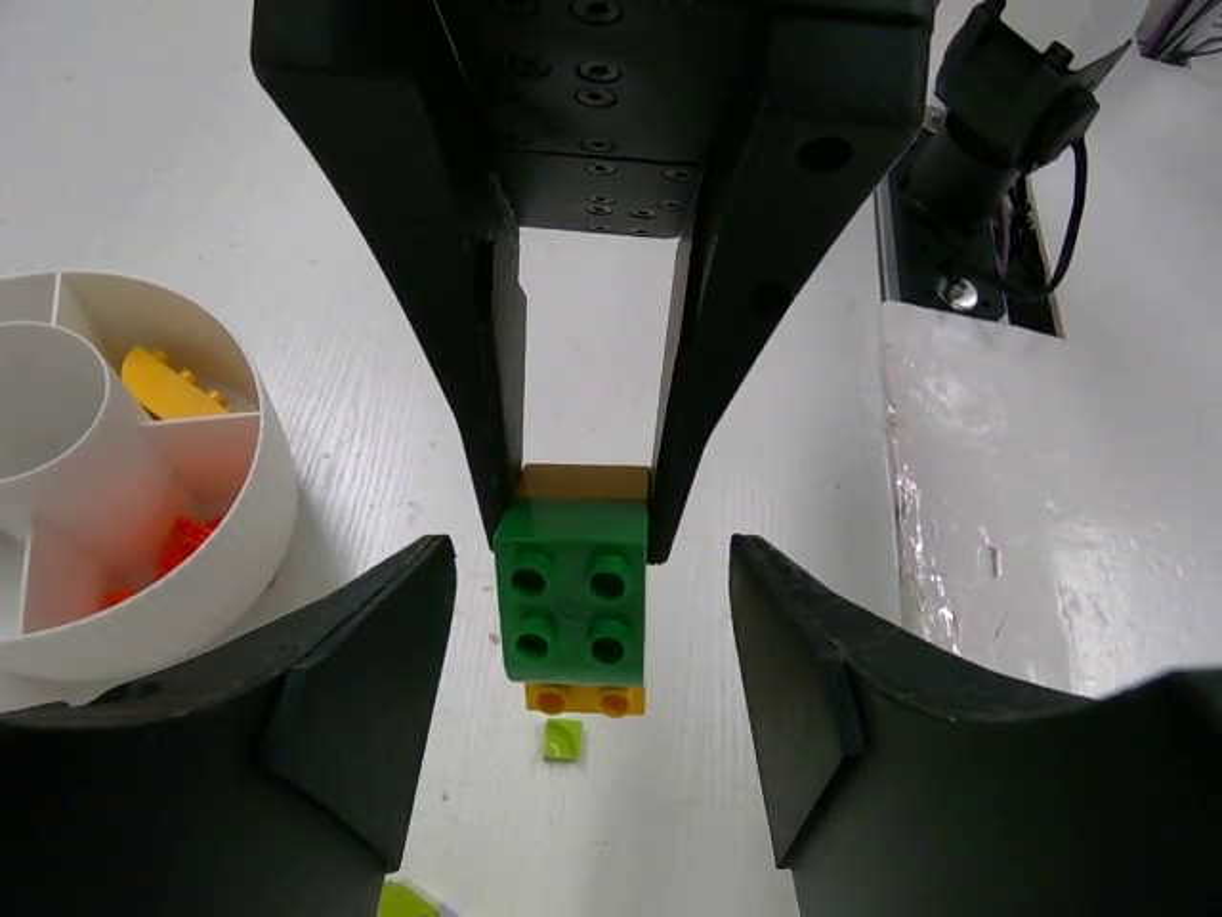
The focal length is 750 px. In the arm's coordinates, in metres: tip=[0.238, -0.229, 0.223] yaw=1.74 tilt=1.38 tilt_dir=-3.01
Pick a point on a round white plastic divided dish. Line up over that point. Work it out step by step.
Round white plastic divided dish: pixel (149, 482)
Spot straight below the gripper: (585, 554)
Error right in the picture ≈ -0.154 m
Error up in the picture ≈ 0.074 m
Picture right, in the arm's axes = (cos(yaw), sin(yaw)) = (cos(1.74), sin(1.74)) = (-0.168, 0.986)
Picture up, in the arm's axes = (-sin(yaw), cos(yaw)) = (-0.986, -0.168)
Move = error right * picture right + error up * picture up = -0.154 * (-0.168, 0.986) + 0.074 * (-0.986, -0.168) = (-0.047, -0.164) m
Goal = tip + move = (0.238, -0.229) + (-0.047, -0.164) = (0.191, -0.393) m
Length of the move = sqrt((-0.047)^2 + (-0.164)^2) = 0.171 m
Lined up already (within 0.02 m)? 0.171 >= 0.02, so no
